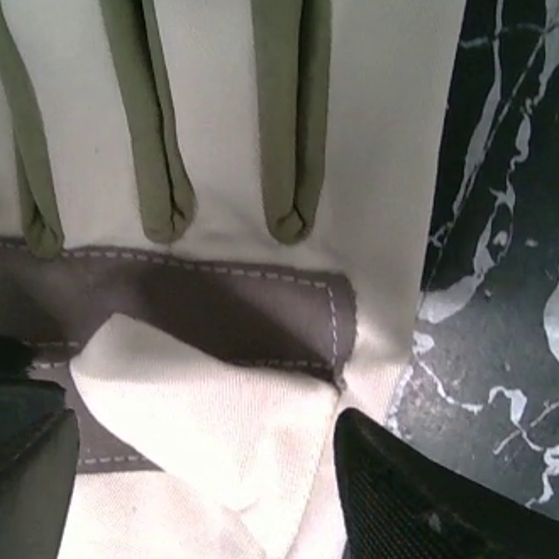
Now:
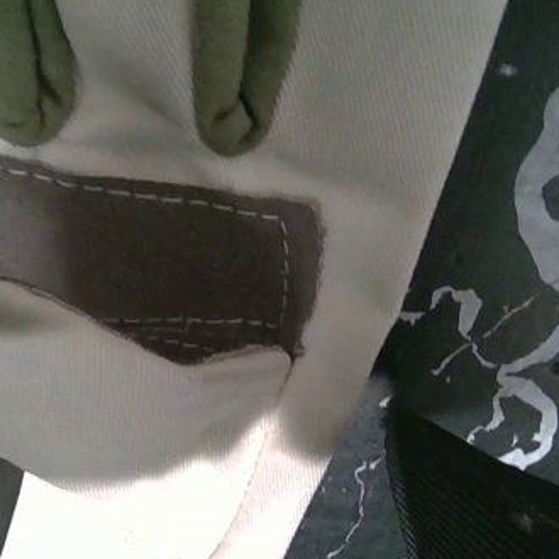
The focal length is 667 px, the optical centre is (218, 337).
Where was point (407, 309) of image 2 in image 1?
[469, 401]
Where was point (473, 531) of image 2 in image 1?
on the gripper
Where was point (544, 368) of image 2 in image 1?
out of view
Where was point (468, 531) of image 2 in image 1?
on the gripper
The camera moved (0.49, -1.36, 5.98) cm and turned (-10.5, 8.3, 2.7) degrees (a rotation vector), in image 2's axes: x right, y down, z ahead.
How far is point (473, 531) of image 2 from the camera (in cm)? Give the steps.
In image 1: it moves with the camera, so can't triangulate
Depth ≈ 10.2 cm
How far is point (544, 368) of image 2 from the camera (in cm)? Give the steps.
In image 1: out of view, so can't triangulate
Depth ≈ 14.0 cm
